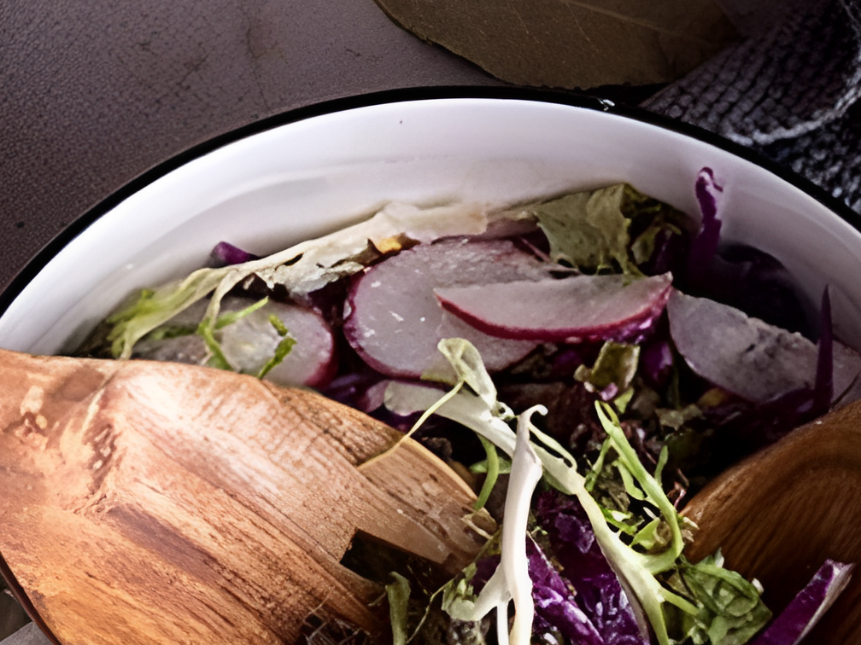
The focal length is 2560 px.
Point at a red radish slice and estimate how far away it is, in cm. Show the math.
Location: (561, 306)
Edges: (447, 308), (664, 305)
Span in the image = sqrt((664 - 447)^2 + (308 - 305)^2) = 217 px
Real span: about 4.5 cm
Depth = focal length * real span / span in the image = 2560 * 4.5 / 217 = 53.1 cm
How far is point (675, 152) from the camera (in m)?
0.520
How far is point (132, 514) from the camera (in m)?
0.498
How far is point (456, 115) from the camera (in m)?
0.520
